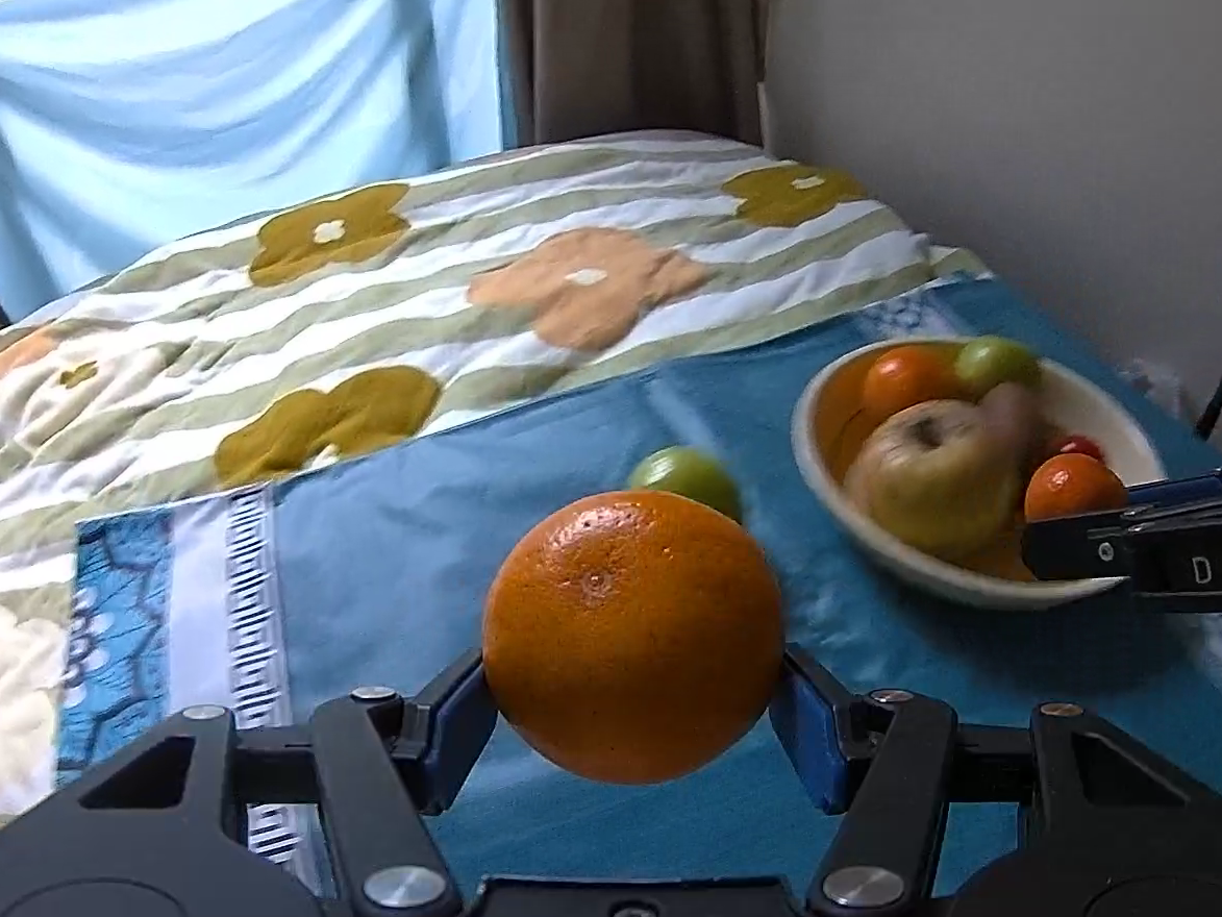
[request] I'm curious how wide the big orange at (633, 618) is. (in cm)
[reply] 5.3
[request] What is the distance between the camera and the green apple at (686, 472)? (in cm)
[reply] 34.5
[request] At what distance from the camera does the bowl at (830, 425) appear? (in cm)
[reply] 40.8
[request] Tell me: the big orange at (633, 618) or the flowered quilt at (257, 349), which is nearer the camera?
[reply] big orange
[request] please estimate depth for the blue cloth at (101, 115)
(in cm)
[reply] 115.1
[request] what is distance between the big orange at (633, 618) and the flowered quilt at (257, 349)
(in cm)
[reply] 95.2
